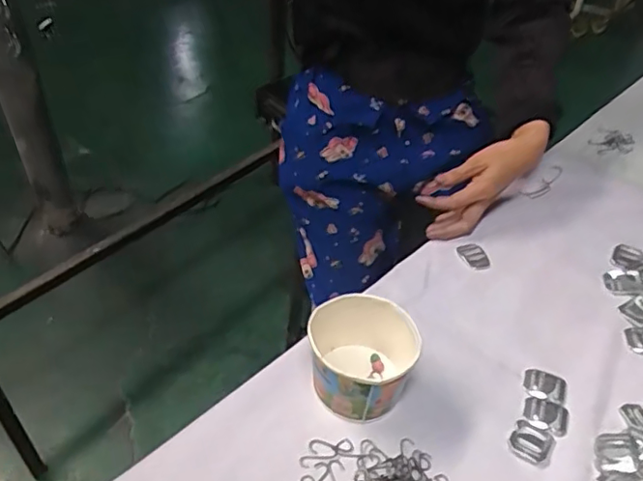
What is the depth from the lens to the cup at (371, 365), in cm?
51.3
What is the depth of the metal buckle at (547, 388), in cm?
53.2
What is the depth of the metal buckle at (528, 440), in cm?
48.7
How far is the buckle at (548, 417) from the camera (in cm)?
50.7
